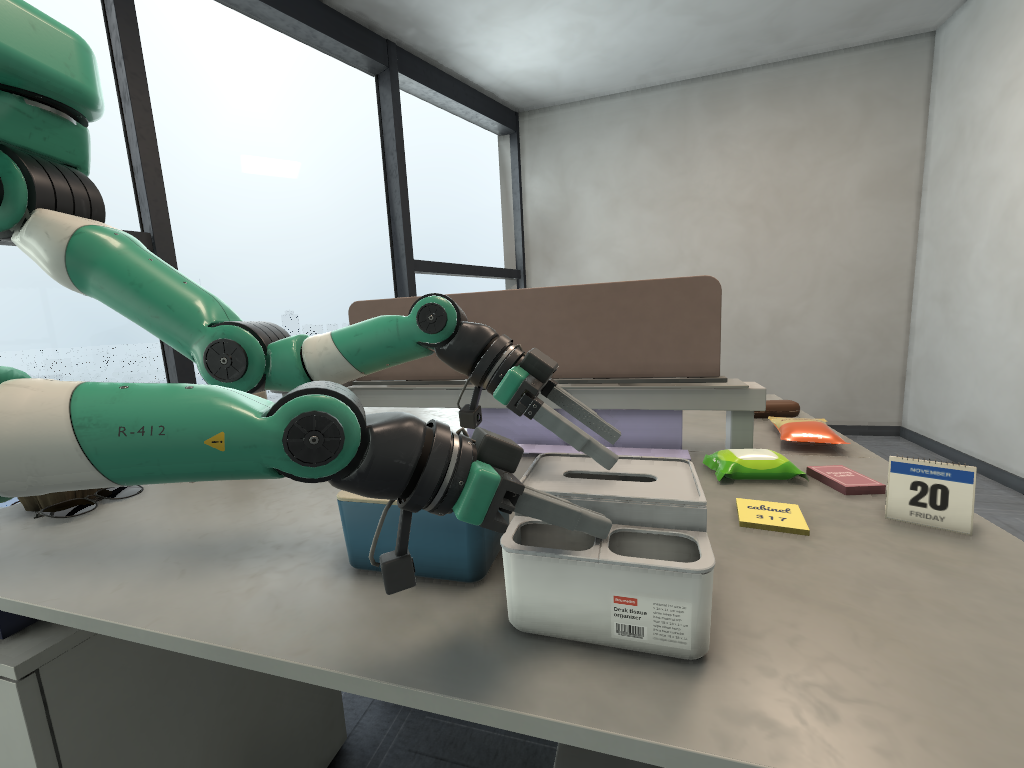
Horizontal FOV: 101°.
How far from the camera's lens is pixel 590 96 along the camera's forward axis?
3.460 meters

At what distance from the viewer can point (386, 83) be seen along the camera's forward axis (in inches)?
106.20

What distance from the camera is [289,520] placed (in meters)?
0.640

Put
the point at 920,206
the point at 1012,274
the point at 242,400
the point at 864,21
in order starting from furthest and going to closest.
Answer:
the point at 920,206
the point at 864,21
the point at 1012,274
the point at 242,400

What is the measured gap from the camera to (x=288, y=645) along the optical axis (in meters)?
0.385

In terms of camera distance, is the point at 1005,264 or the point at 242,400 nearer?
the point at 242,400

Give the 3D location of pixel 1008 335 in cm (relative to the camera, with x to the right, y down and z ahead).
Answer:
(269.0, -26.3, 229.9)

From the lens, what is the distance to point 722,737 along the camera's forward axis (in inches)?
11.10

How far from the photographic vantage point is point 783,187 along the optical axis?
3.214 metres

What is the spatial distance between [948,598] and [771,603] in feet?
0.538

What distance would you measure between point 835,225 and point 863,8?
127.7cm

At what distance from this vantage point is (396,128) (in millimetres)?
2723

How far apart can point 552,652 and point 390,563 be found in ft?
0.546

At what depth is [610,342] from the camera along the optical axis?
2.829ft

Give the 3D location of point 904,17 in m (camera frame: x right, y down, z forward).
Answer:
(2.491, -2.326, 2.693)

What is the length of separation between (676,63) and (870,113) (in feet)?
4.619

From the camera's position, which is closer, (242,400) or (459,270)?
(242,400)

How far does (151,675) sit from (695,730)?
0.784 metres

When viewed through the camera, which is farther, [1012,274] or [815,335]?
[815,335]

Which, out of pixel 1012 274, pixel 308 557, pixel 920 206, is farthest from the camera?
pixel 920 206

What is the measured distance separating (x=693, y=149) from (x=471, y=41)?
72.22 inches

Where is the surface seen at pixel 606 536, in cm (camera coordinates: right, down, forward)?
(8.3, 13.4, 37.3)

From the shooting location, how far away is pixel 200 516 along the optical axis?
0.671 metres
